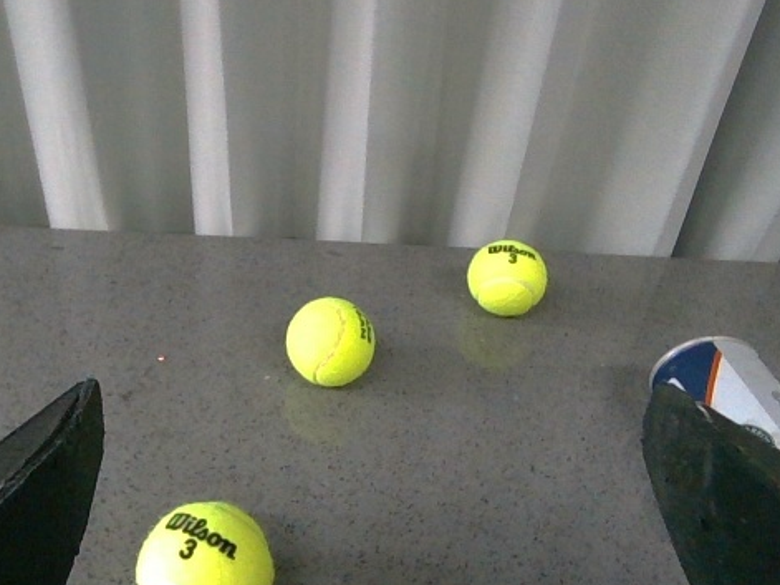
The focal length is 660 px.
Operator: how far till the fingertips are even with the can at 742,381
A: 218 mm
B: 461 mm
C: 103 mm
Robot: A
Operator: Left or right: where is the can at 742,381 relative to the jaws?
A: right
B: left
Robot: A
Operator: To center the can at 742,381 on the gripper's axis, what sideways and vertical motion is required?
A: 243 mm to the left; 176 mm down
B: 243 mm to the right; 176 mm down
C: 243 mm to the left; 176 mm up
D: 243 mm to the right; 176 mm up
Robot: B
